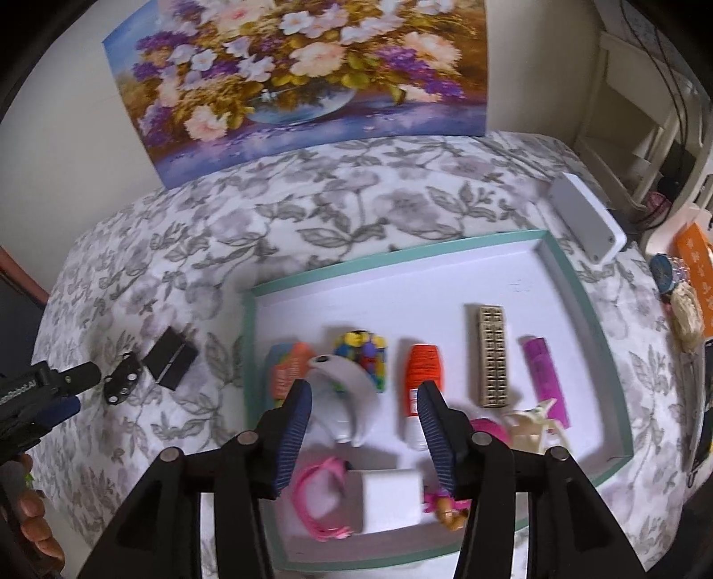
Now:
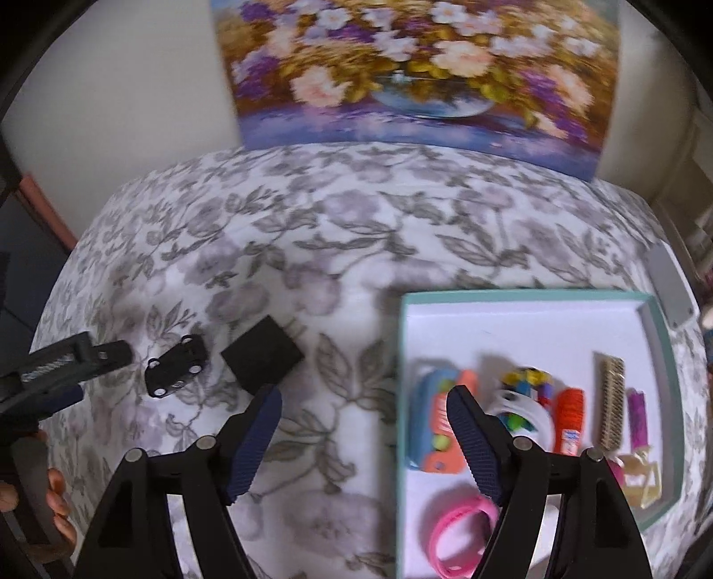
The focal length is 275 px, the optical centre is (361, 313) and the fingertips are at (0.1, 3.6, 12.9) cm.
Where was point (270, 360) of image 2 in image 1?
[173, 360]
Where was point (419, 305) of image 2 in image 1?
[265, 296]
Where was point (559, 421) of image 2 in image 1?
[406, 381]
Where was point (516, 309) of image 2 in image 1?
[361, 280]
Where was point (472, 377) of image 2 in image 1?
[304, 348]
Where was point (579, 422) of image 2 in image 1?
[432, 380]
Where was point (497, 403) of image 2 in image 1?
[310, 367]
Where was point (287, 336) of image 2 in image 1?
[183, 340]
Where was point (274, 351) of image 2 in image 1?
[175, 353]
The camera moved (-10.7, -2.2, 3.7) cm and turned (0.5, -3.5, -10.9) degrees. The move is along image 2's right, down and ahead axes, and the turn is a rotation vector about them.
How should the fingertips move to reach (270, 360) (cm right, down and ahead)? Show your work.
In image 1: (173, 360)
Lens distortion: too large to triangulate
Estimated depth ≈ 18.1 cm
Right of the camera ≈ -6.3 cm
Down from the camera ≈ 3.2 cm
Offset = (right, down, depth) − fingertips = (-6.3, 3.2, 18.1) − (0.1, 3.6, 12.9) = (-6.4, -0.4, 5.2) cm
If I closed now, would that point be between the fingertips? no
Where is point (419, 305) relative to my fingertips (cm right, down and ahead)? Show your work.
In image 1: (265, 296)
Lens distortion: small
With the camera's turn undone = (265, 296) rotated by (-0.5, 3.5, 10.9) degrees = (288, 283)
Parallax in x = 288 − 419 = -131 px
Pixels from centre = 288 − 361 = -73 px
Depth = (focal length × move right − pixels from centre × move ahead) / parallax = (275 × (-10.7) − (-73) × 3.7) / (-131) = (-2942.5 − (-270.1)) / (-131) = -2672.4 / (-131) = 20.4 cm
Right of the camera = (x − centre x) × depth / focal length = (419 − 361) × 20.4 / 275 = 4.3 cm
Down from the camera = (y − centre y) × depth / focal length = (305 − 313) × 20.4 / 275 = -0.6 cm
Offset = (right, down, depth) − fingertips = (4.3, -0.6, 20.4) − (0.1, 3.6, 12.9) = (4.2, -4.2, 7.5) cm
If I closed now, would that point be between the fingertips? no
